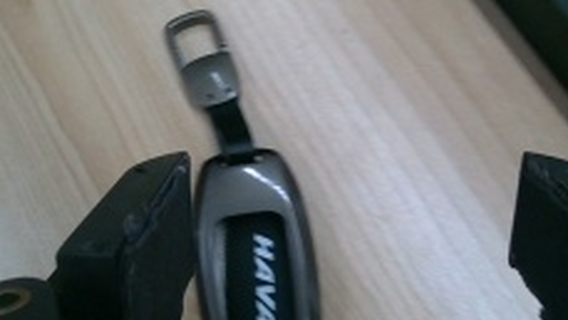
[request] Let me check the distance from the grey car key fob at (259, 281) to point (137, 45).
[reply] 10.8cm
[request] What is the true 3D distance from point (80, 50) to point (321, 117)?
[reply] 10.1cm
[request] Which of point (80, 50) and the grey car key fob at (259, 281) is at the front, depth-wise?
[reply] the grey car key fob at (259, 281)
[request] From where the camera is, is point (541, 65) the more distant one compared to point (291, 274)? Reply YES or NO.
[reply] YES
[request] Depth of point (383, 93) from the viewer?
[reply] 21.2cm
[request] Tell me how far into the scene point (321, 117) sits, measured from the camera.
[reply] 21.0cm
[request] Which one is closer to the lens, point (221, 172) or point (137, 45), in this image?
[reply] point (221, 172)
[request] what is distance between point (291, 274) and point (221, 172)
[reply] 4.2cm
